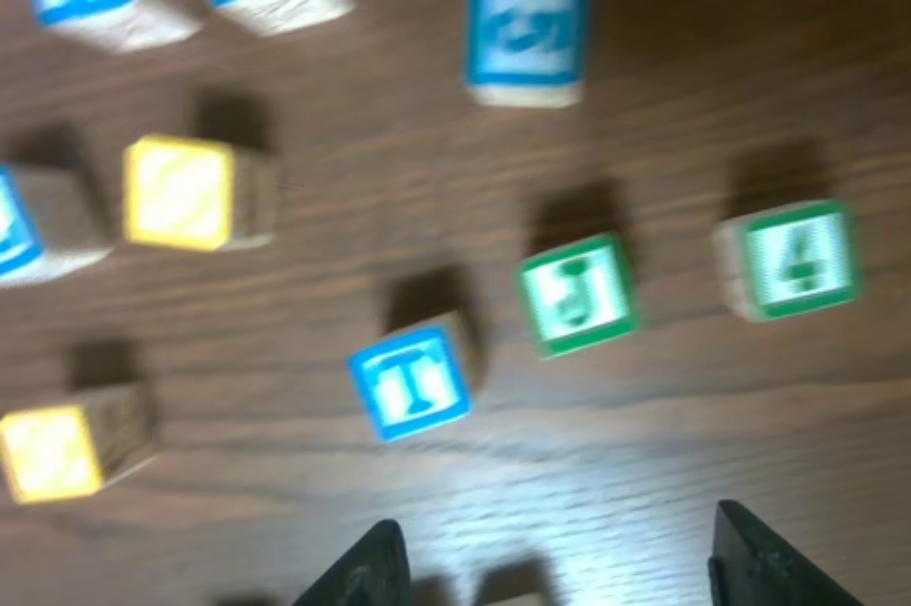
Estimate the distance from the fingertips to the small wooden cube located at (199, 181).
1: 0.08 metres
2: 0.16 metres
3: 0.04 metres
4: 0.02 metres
2
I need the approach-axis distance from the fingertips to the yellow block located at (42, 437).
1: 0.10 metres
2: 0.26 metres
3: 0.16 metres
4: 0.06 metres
1
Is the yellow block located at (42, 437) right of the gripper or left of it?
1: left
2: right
1
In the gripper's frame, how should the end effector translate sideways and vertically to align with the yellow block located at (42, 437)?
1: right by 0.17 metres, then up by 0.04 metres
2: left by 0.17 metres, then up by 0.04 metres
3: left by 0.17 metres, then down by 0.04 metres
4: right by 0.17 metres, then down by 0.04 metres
3
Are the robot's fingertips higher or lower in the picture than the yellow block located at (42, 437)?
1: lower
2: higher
1
